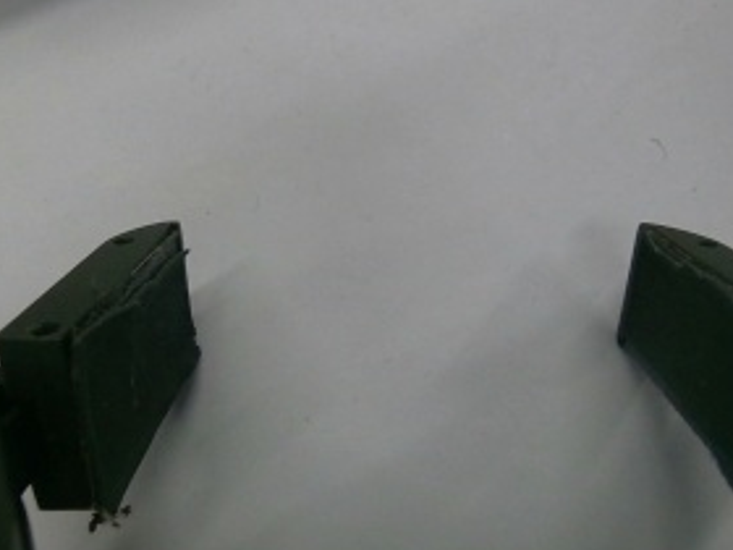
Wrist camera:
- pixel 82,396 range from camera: 6 centimetres
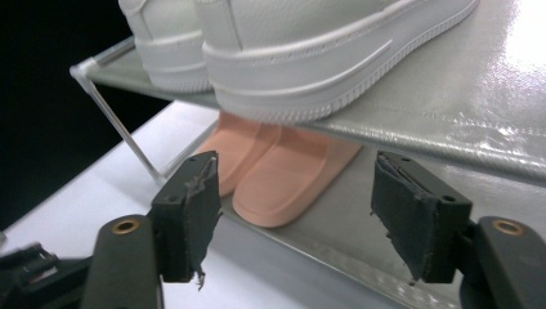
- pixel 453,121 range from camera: 13 centimetres
